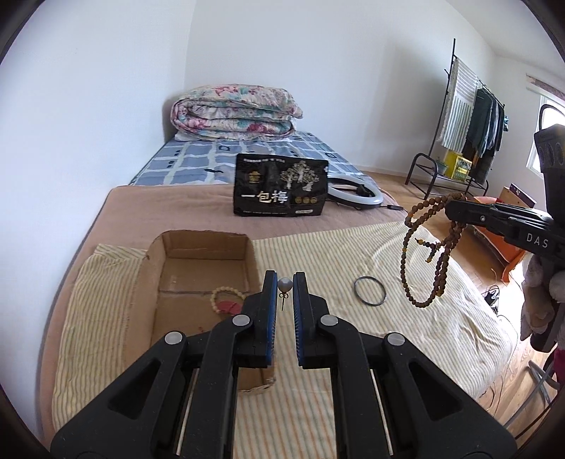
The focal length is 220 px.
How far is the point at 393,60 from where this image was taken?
1392mm

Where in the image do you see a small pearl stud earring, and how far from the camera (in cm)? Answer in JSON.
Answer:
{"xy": [285, 284], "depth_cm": 12.9}

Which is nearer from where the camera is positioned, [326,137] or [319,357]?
[319,357]

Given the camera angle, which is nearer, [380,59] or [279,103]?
[279,103]

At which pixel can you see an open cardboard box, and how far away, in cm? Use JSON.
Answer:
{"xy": [155, 261], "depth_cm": 31.5}

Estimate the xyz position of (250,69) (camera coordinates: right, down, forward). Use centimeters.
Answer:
(-24.3, -113.2, 130.0)

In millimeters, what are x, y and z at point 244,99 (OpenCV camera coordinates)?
(-206, -649, 1006)

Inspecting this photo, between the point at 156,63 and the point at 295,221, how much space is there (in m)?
0.94

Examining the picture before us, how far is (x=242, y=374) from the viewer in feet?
0.75

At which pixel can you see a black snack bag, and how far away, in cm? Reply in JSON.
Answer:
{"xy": [279, 191], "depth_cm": 52.4}

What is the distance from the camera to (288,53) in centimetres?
127.6

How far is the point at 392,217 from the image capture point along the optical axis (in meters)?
0.64

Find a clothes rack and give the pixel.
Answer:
[466, 117]

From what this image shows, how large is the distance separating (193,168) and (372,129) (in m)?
1.71

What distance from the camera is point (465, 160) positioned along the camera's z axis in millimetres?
1676

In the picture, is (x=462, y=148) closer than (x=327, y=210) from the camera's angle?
No

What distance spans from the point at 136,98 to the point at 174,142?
470 millimetres

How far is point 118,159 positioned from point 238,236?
537 mm

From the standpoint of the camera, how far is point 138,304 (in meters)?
0.23

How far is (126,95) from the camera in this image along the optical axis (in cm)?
49.1

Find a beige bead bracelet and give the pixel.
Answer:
(221, 295)

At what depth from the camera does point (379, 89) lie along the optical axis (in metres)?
1.57

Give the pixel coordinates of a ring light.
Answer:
[357,192]
